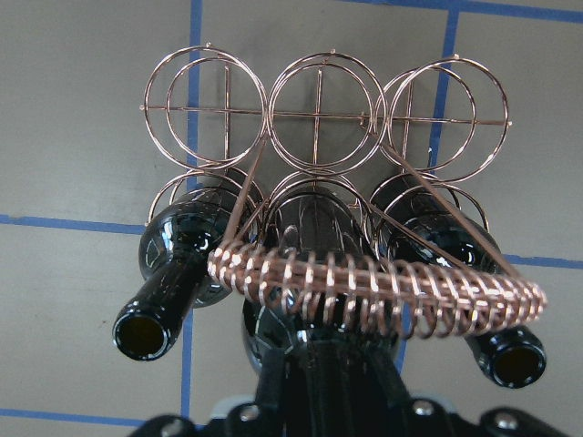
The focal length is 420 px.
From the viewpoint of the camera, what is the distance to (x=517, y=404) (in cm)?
48.8

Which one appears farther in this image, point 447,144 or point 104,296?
point 104,296

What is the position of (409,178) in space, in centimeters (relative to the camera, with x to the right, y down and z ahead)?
(9.9, -3.3, 37.1)

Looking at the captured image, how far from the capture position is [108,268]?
44.9 cm

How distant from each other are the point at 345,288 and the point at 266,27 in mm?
341

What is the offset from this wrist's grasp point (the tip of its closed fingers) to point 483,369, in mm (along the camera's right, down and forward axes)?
(77, 12, 39)

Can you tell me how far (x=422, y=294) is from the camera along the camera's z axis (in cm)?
11.1

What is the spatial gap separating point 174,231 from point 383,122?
0.228m

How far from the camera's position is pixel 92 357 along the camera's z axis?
1.560ft

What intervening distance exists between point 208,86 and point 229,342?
27.4cm

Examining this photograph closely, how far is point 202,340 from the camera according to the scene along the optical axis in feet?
1.539

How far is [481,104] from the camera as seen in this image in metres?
0.407

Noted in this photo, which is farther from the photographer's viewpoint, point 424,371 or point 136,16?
point 424,371

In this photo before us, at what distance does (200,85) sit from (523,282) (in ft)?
1.162

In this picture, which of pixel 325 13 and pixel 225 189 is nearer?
pixel 225 189

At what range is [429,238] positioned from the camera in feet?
0.904

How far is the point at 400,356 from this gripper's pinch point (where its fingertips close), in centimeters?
34.4

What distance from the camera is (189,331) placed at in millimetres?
467

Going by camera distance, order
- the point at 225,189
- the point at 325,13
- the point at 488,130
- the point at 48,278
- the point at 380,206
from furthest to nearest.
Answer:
1. the point at 48,278
2. the point at 488,130
3. the point at 325,13
4. the point at 380,206
5. the point at 225,189

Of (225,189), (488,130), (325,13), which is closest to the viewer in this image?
(225,189)

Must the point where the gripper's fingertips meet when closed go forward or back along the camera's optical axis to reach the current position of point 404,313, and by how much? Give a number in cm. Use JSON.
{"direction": "back", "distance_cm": 4.4}

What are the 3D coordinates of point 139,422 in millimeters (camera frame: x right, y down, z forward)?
(-186, 245, 496)

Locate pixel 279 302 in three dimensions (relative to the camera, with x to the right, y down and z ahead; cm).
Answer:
(-0.5, 2.4, 11.7)

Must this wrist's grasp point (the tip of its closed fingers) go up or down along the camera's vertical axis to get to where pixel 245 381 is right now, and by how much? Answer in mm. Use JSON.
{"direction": "down", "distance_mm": 129}

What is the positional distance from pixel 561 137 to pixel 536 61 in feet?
0.258

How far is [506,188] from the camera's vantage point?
426 millimetres

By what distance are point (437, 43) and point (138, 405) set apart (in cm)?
50.7
